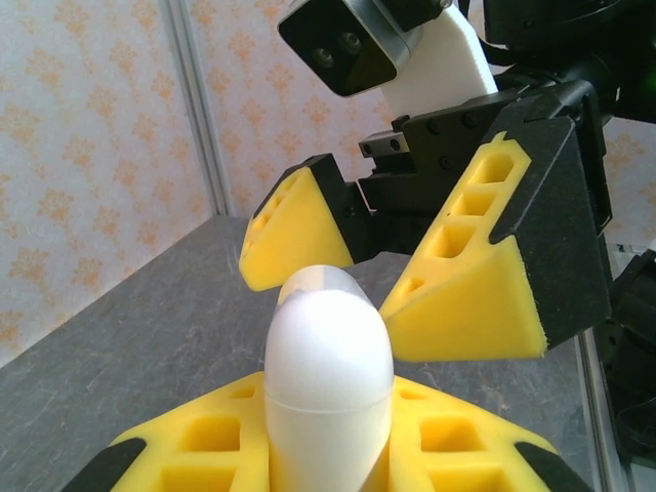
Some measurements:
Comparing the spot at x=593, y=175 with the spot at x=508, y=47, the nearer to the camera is the spot at x=593, y=175.
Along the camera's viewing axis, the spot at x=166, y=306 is 0.633 metres out.
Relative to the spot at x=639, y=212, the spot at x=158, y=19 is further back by 0.118 metres.
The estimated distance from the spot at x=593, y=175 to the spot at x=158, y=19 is 0.846 metres.
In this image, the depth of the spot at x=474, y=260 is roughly 0.091 metres.
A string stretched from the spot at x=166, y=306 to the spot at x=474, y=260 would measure 0.617 metres.
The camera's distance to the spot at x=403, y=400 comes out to 0.073 metres.
